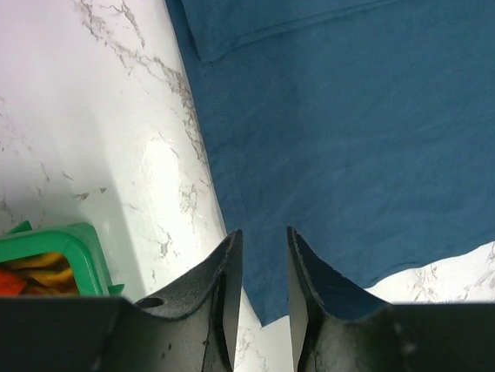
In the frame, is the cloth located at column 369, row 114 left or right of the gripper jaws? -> right
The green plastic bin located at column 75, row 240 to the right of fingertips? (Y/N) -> N
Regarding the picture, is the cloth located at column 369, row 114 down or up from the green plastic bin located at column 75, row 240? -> up
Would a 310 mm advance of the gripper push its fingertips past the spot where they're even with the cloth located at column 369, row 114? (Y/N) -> Y
